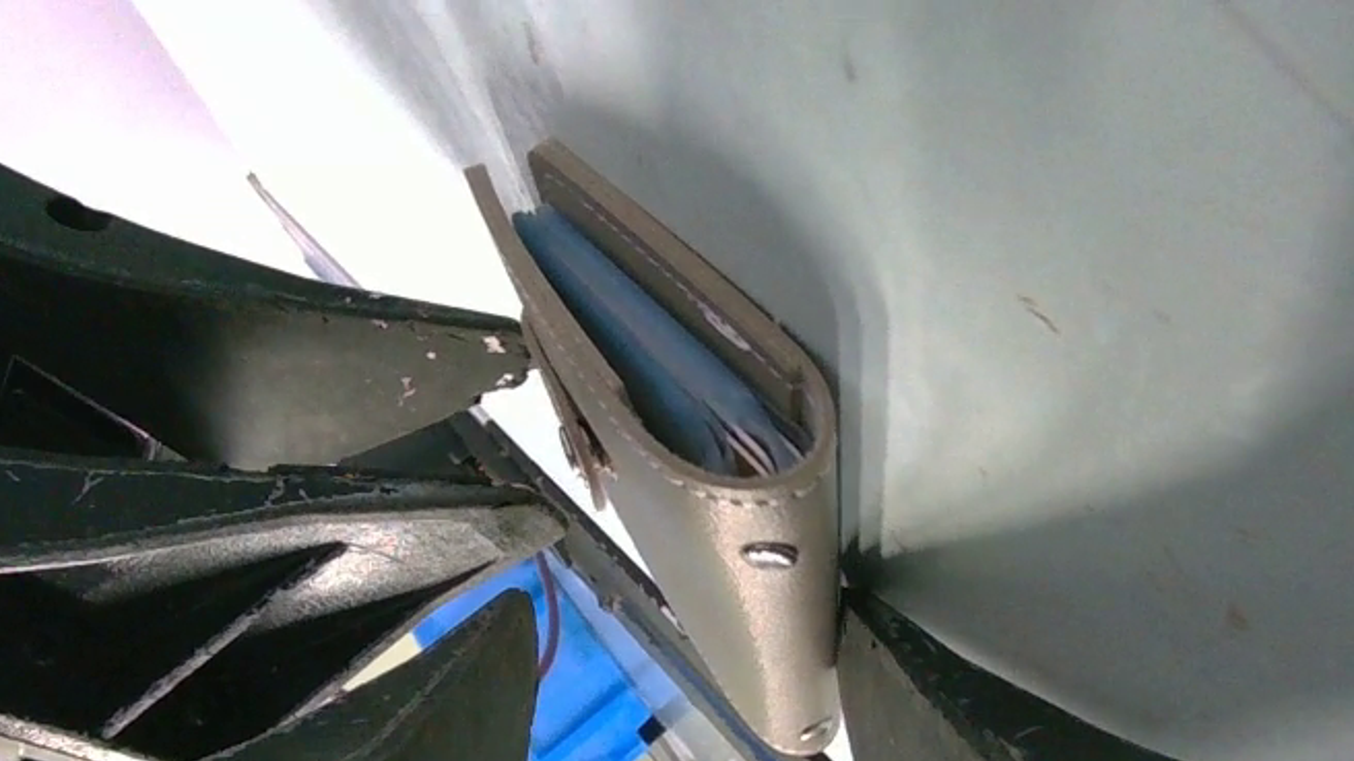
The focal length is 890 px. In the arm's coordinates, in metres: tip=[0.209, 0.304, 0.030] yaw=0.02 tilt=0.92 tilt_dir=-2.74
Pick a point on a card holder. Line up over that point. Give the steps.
Card holder: at (737, 535)
Where the gripper would land: (775, 532)
Gap right in the picture ~ 0.009 m (measured in the arm's xy plane; from this camera angle, the point appears left of the landing spot)
Gap up in the picture ~ 0.049 m
Picture right, in the arm's axes = (cos(yaw), sin(yaw)) = (cos(0.02), sin(0.02)) = (1.000, 0.020)
Picture up, in the arm's axes = (-sin(yaw), cos(yaw)) = (-0.020, 1.000)
Move = gap right * picture right + gap up * picture up = 0.009 * (1.000, 0.020) + 0.049 * (-0.020, 1.000) = (0.008, 0.049) m
Goal = tip + move = (0.209, 0.304) + (0.008, 0.049) = (0.217, 0.353) m
Distance to move = sqrt(0.008**2 + 0.049**2) = 0.050 m
Lined up to begin with (within 0.02 m)? 0.050 >= 0.02, so no
